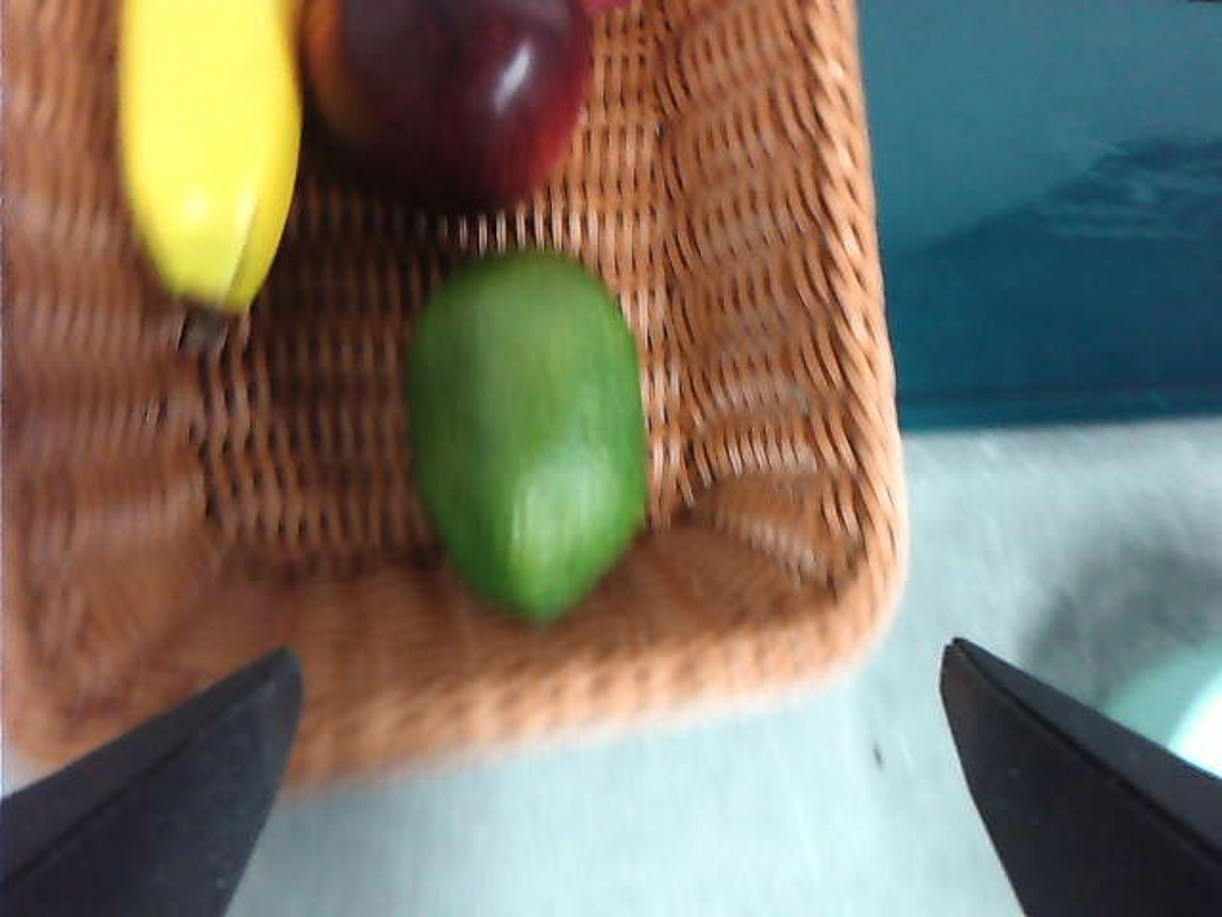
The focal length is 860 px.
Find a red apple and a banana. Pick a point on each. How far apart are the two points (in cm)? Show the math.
Red apple: pixel (455, 96), depth: about 18.4 cm
Banana: pixel (210, 85), depth: about 18.6 cm
Difference in the image plane: about 5.3 cm
Depth difference = 18.6 - 18.4 = 0.2 cm
Distance = sqrt(difference in the image plane^2 + depth difference^2) = sqrt(5.3^2 + 0.2^2) = 5.3 cm
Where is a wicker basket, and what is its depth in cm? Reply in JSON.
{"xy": [210, 511], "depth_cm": 22.2}
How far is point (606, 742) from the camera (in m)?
0.252
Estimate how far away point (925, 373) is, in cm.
28.1
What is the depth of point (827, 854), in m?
0.269
